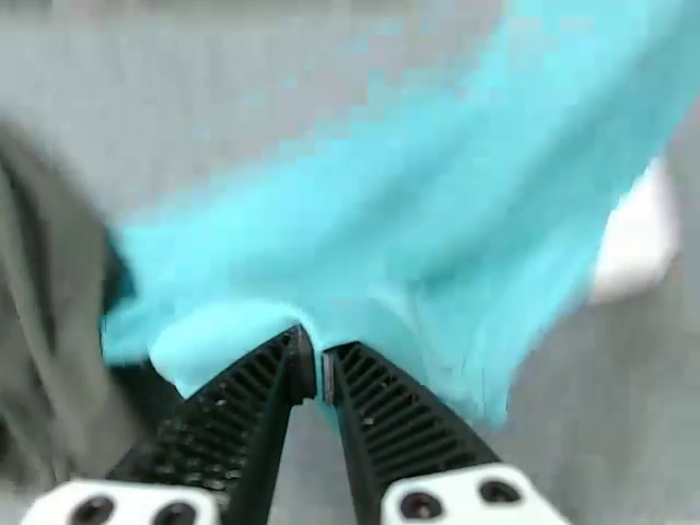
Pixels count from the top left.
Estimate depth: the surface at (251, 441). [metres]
0.090
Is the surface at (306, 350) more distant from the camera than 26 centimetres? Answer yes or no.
no
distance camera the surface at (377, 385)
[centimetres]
10.3
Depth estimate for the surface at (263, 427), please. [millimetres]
94
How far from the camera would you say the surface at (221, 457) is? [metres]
0.085
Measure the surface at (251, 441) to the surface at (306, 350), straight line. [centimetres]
3.4
